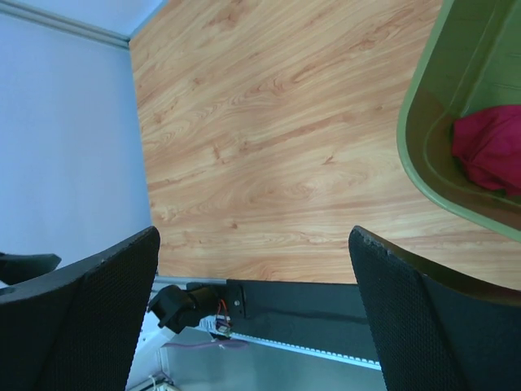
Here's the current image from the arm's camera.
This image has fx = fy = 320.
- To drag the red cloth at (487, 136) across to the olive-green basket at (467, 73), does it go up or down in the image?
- Up.
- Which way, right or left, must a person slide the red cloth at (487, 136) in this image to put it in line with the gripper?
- Left.
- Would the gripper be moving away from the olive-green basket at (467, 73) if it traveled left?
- Yep.
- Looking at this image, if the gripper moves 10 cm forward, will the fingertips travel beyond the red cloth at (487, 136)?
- Nope.
